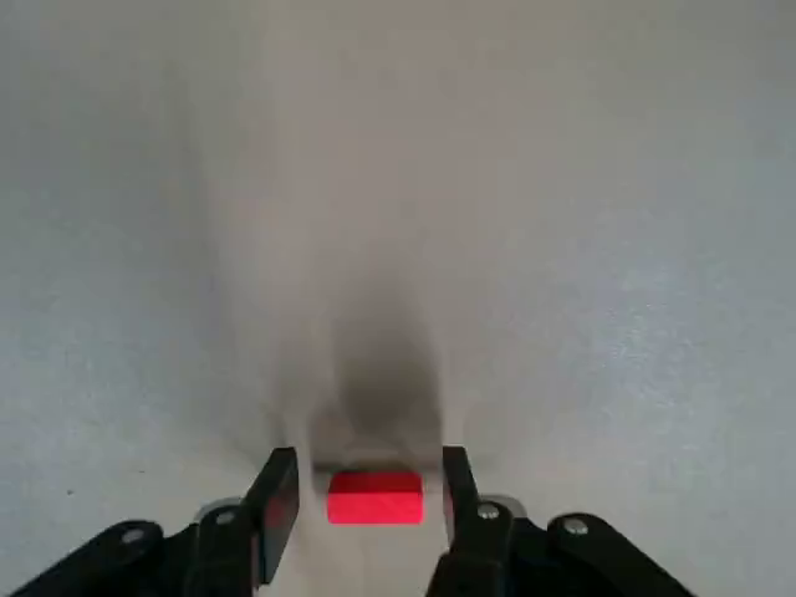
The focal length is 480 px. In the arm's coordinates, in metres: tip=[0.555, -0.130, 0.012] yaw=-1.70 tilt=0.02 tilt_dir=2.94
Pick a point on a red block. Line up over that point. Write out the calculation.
Red block: pixel (363, 496)
Going straight down, the gripper lands at: (374, 457)
Offset right in the image: about -0.003 m
Offset up in the image: about -0.008 m
Image right, in the arm's axes = (cos(yaw), sin(yaw)) = (cos(-1.70), sin(-1.70)) = (-0.129, -0.992)
Image up, in the arm's axes = (-sin(yaw), cos(yaw)) = (0.992, -0.129)
Move = offset right * image right + offset up * image up = -0.003 * (-0.129, -0.992) + (-0.008) * (0.992, -0.129) = (-0.008, 0.004) m
Goal = tip + move = (0.555, -0.130) + (-0.008, 0.004) = (0.547, -0.126) m
Distance to move = sqrt((-0.008)^2 + 0.004^2) = 0.009 m
Lined up before moving (within 0.02 m)? 0.009 < 0.02, so yes
